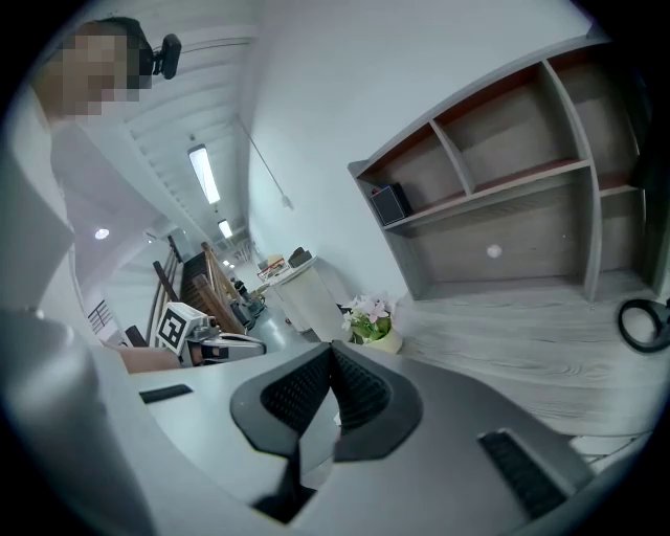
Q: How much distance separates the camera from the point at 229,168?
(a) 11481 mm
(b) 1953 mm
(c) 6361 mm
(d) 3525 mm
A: (b) 1953 mm
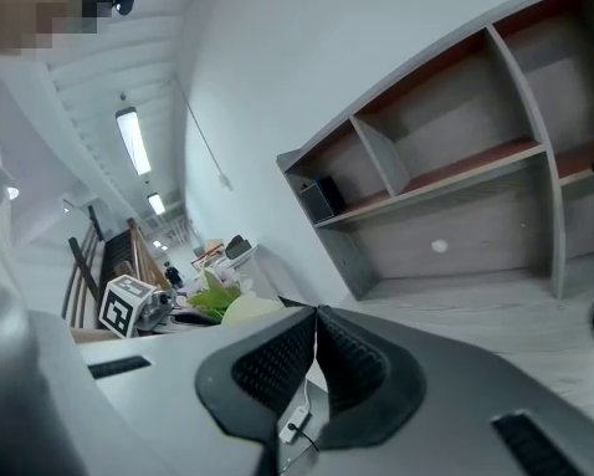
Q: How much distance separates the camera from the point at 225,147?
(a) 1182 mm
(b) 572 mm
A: (a) 1182 mm
